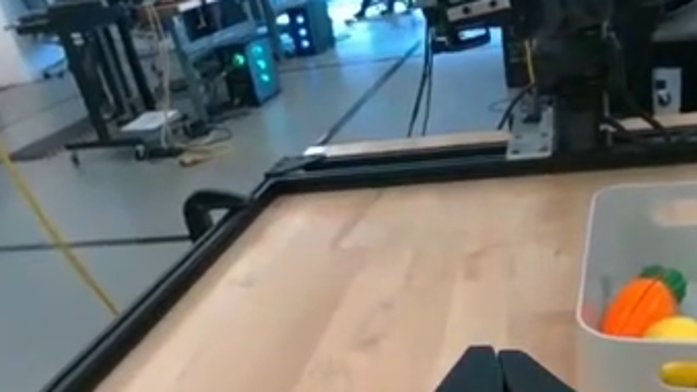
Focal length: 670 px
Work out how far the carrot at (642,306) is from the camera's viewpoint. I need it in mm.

Its depth is about 387 mm.

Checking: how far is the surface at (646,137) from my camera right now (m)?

I'd estimate 0.707 m.

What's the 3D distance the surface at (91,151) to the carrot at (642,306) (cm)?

It comes to 456.2 cm.

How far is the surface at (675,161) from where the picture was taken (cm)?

Depth: 66.7 cm.

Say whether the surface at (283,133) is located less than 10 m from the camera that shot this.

Yes.

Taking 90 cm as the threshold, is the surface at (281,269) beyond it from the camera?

No.

